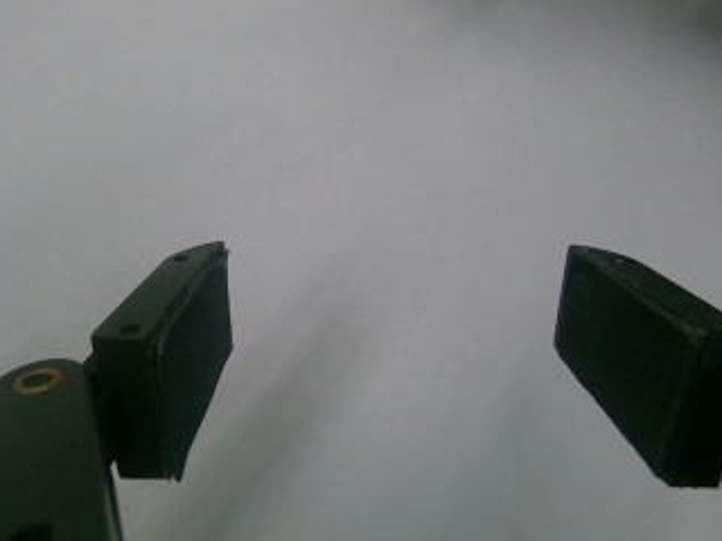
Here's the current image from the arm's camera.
From the viewpoint of this photo, the spot at pixel 659,343 is 8 cm away.
Measured from the camera, the spot at pixel 547,282 sits behind the spot at pixel 662,411 by 12 cm.
The depth of the spot at pixel 662,127 is 25 cm.
In the depth comparison of the spot at pixel 206,490 and the spot at pixel 215,91, the closer one is the spot at pixel 206,490.
